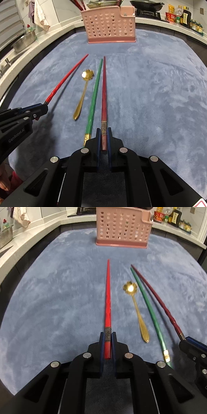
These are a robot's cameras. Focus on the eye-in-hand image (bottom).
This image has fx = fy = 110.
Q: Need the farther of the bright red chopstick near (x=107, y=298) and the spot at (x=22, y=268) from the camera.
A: the spot at (x=22, y=268)
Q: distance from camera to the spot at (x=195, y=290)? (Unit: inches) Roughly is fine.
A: 8 inches
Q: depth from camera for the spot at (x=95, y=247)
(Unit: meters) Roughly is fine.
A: 0.30 meters
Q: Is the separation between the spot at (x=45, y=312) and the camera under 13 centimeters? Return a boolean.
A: false
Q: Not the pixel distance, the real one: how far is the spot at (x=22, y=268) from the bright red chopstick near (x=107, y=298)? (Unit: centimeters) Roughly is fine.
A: 38 centimeters
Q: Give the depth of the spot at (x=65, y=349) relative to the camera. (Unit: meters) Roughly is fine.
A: 0.15 meters
